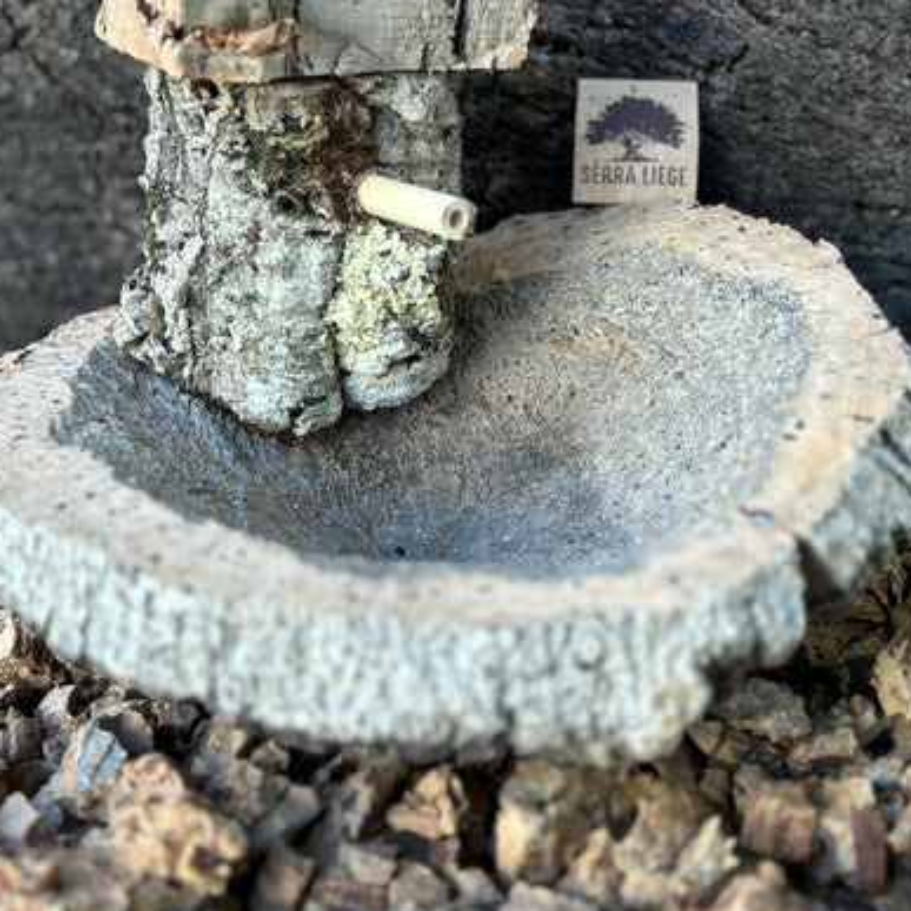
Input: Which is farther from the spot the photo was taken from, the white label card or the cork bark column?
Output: the white label card
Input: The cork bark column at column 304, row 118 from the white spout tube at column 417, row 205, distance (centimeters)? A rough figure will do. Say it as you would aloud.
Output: three centimetres
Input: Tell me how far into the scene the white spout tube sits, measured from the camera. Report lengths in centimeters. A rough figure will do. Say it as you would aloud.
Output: forty centimetres
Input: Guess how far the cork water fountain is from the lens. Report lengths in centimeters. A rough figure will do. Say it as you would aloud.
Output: forty-three centimetres
